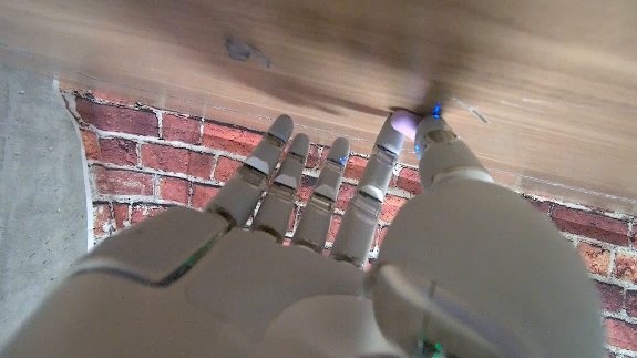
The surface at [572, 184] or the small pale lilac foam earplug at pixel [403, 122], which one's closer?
small pale lilac foam earplug at pixel [403, 122]
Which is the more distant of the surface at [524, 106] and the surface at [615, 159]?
surface at [615, 159]
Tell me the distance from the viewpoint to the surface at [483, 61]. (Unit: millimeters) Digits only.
72
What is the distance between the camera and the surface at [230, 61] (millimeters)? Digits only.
128
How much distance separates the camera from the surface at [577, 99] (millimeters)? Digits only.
80
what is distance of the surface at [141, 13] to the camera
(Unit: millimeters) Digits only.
97
